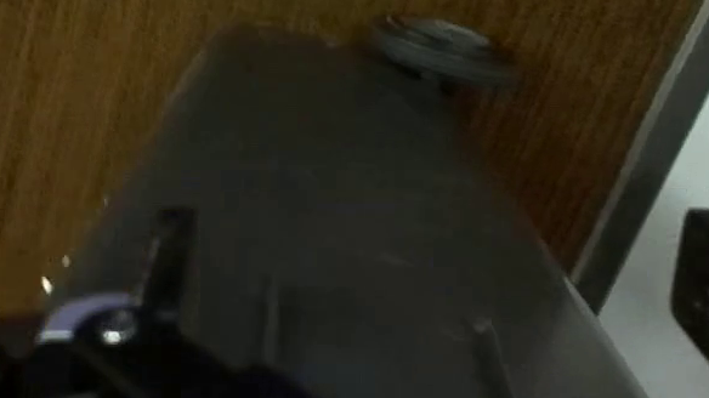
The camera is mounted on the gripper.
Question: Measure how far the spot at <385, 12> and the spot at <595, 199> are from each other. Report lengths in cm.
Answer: It comes to 40.2 centimetres.

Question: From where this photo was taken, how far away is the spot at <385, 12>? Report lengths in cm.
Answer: Around 116.9 centimetres.

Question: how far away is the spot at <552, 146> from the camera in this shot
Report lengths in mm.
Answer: Roughly 1258 millimetres from the viewpoint.

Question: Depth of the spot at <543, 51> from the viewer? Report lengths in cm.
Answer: Estimated at 120.2 centimetres.

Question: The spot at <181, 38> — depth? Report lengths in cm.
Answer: Somewhere near 116.7 centimetres.

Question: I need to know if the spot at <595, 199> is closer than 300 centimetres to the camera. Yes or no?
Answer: Yes

